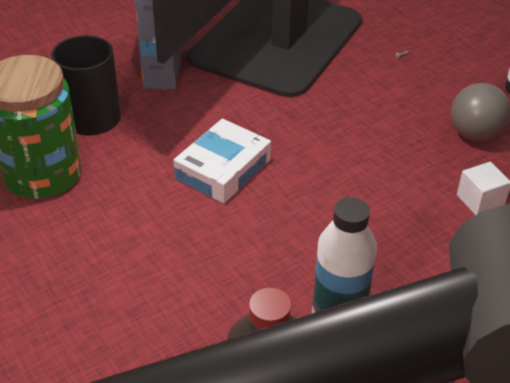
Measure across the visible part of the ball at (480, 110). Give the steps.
Real span ~ 6.5 cm
Opposite edges: (480, 83), (480, 140)
Span in the image = 140 - 83 = 57 px
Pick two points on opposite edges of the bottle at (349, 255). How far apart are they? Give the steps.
Real span ~ 4.9 cm
Opposite edges: (317, 253), (375, 258)
Span in the image = sqrt((375 - 317)**2 + (258 - 253)**2) = 58 px
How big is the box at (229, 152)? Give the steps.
Real span ~ 9.2 cm
Opposite edges: (193, 187), (251, 132)
Span in the image = sqrt((251 - 193)**2 + (187 - 132)**2) = 80 px
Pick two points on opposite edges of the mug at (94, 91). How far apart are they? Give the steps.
Real span ~ 11.4 cm
Opposite edges: (76, 36), (108, 131)
Span in the image = sqrt((108 - 76)**2 + (131 - 36)**2) = 100 px
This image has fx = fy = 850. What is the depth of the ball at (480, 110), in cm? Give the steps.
Distance = focal length * real span / span in the image = 850 * 6.5 / 57 = 96.9 cm
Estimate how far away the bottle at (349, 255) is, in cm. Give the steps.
Distance = focal length * real span / span in the image = 850 * 4.9 / 58 = 71.8 cm
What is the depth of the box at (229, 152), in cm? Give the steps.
Distance = focal length * real span / span in the image = 850 * 9.2 / 80 = 97.7 cm
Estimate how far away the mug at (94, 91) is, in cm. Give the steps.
Distance = focal length * real span / span in the image = 850 * 11.4 / 100 = 96.9 cm
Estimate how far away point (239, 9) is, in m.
1.175
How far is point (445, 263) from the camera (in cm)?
84.9
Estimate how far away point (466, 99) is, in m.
0.952
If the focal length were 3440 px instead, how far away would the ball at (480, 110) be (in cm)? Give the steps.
Distance = focal length * real span / span in the image = 3440 * 6.5 / 57 = 392.3 cm
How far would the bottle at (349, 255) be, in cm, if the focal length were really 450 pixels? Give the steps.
Distance = focal length * real span / span in the image = 450 * 4.9 / 58 = 38.0 cm
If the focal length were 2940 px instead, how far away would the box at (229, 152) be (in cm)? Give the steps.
Distance = focal length * real span / span in the image = 2940 * 9.2 / 80 = 338.1 cm
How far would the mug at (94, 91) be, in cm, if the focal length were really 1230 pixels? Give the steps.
Distance = focal length * real span / span in the image = 1230 * 11.4 / 100 = 140.2 cm
